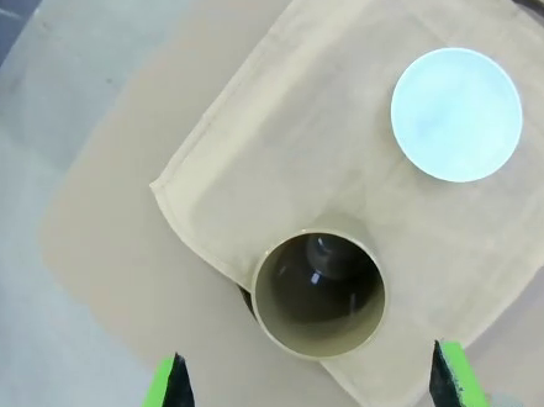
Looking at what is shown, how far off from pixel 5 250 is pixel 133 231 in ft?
4.618

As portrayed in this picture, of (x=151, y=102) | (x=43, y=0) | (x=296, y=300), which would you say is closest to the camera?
(x=296, y=300)

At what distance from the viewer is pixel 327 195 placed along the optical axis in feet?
1.382

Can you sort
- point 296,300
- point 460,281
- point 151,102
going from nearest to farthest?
1. point 296,300
2. point 460,281
3. point 151,102

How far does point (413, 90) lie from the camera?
1.155 feet

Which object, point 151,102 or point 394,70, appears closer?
point 394,70

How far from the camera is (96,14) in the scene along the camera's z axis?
55.73 inches

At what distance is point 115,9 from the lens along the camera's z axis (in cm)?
140.0

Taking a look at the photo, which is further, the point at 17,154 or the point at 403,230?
the point at 17,154

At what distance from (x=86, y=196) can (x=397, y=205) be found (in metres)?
0.337

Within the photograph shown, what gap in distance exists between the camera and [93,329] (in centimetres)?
146.6

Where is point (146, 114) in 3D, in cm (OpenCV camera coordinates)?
(-13.5, -9.6, 46.0)

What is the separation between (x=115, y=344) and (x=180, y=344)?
3.714ft

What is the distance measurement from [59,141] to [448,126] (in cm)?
144.7

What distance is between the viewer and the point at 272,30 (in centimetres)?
42.6

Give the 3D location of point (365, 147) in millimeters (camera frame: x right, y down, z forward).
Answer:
(88, -53, 412)

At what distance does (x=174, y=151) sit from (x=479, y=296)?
1.111ft

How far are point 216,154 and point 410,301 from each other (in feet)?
0.783

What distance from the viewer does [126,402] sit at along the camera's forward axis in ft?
4.811

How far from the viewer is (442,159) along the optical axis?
35.0 cm

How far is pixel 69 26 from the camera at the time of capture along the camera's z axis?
144.2 centimetres

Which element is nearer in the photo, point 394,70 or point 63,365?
point 394,70

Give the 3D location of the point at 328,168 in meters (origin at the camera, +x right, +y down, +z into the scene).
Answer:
(0.053, -0.033, 0.419)
